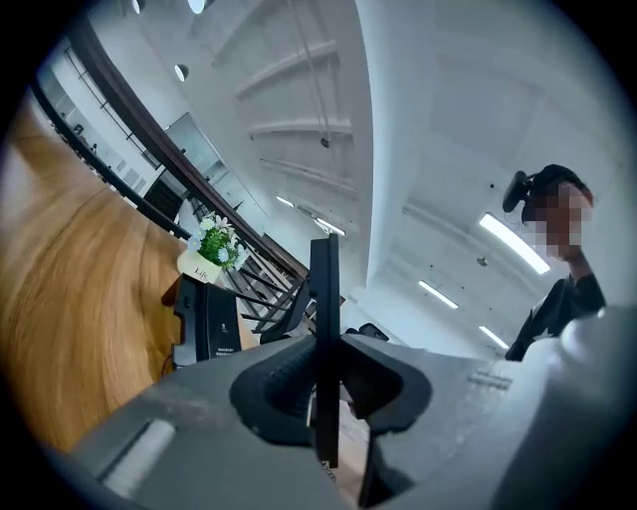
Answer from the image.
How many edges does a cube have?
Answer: A cube has 12 edges.
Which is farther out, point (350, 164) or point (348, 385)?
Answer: Point (350, 164) is the farther one.
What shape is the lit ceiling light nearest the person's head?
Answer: A long, thin rectangle
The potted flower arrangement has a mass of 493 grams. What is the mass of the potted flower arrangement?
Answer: The potted flower arrangement has a mass of 493 grams.
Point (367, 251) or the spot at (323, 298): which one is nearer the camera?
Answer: It's the spot at (323, 298).
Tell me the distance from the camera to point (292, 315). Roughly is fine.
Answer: Approximately 1.1m.
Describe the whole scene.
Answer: A fisheye view from a gripper shows an indoor space with a high white ceiling and bright lights. On the left are a wood-grained surface, a black box and a white pot of flowers marked "Life", with dark railings behind. On the right is a person in dark clothing whose face is pixelated.
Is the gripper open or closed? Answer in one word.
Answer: Closed
